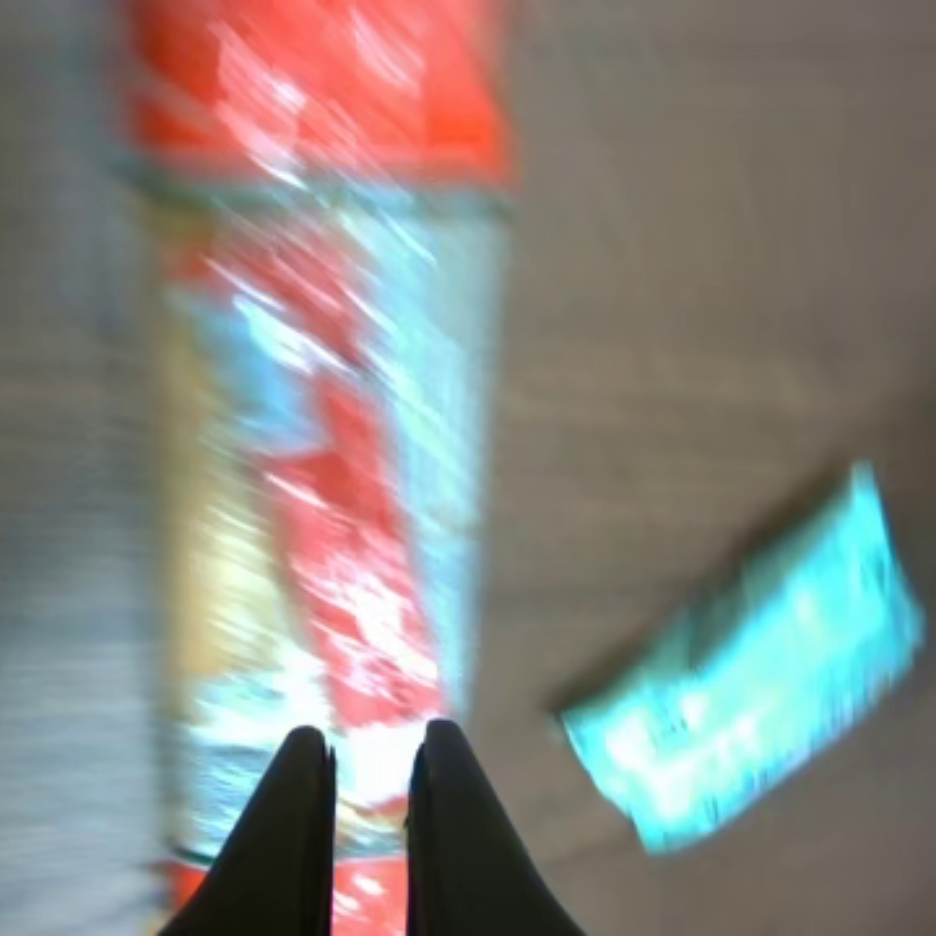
Can u tell how long the soft green packet is
Answer: 13.0 centimeters
